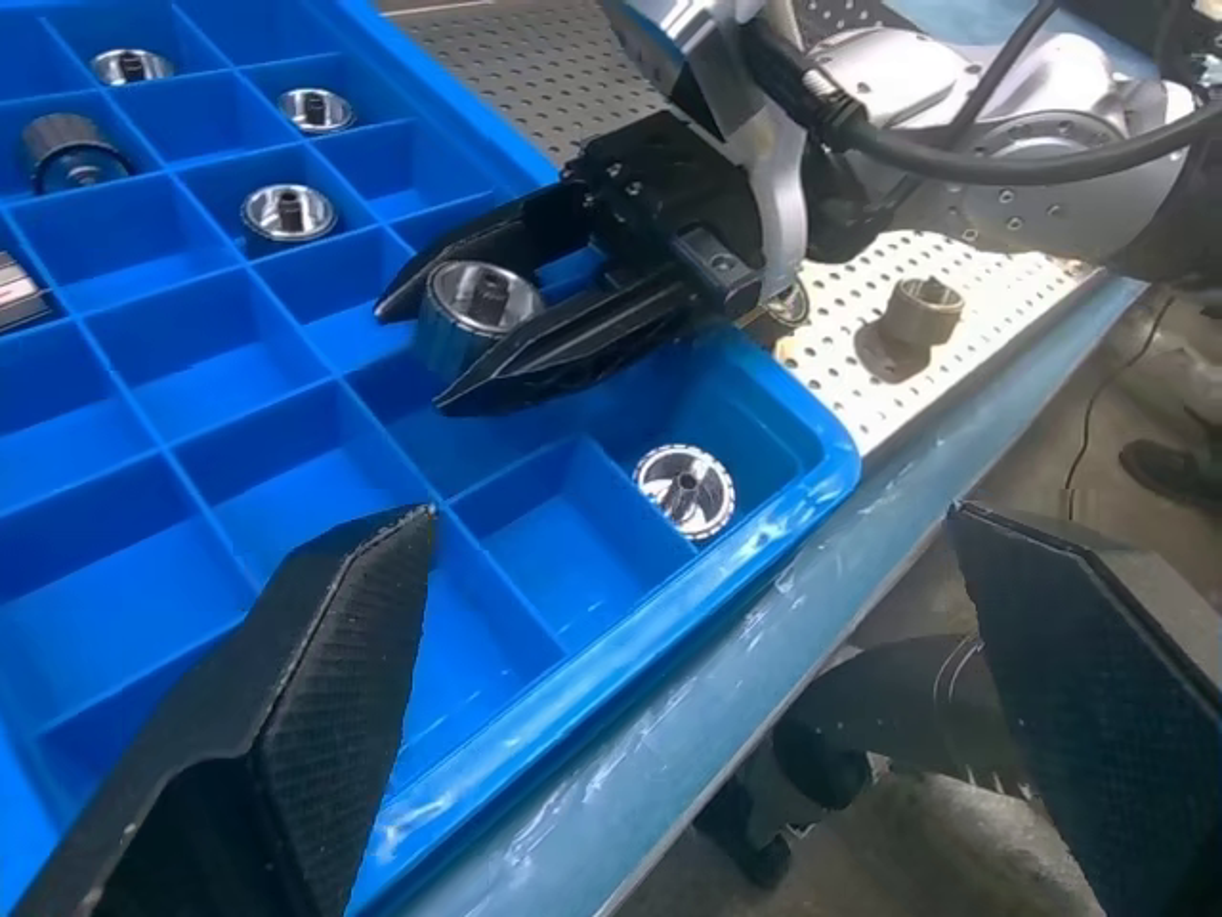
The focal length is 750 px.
> Across, is the seventh bigger than 2 inches? Reply YES or NO.
NO.
